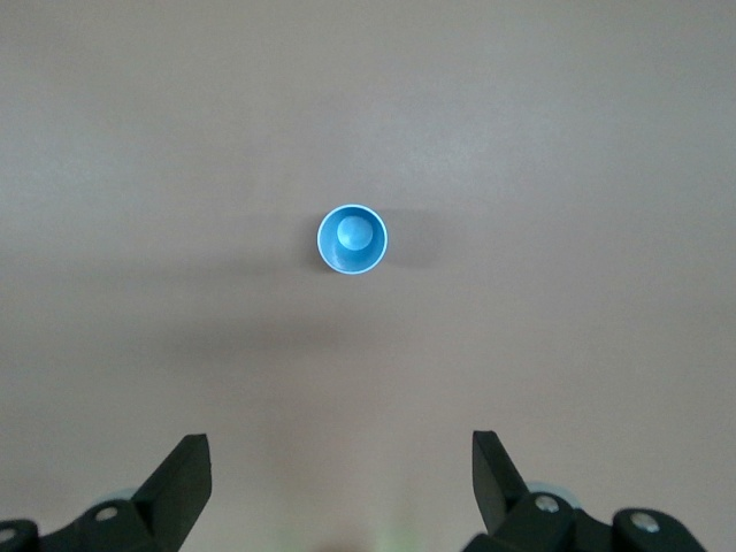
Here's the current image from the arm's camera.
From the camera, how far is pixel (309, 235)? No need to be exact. I'd estimate 24in.
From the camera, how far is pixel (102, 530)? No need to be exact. I'd estimate 4in.
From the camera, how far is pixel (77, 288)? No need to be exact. I'd estimate 24in.
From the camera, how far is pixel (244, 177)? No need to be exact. I'd estimate 23in.
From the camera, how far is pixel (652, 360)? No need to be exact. I'd estimate 25in.
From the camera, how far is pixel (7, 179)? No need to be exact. I'd estimate 23in.
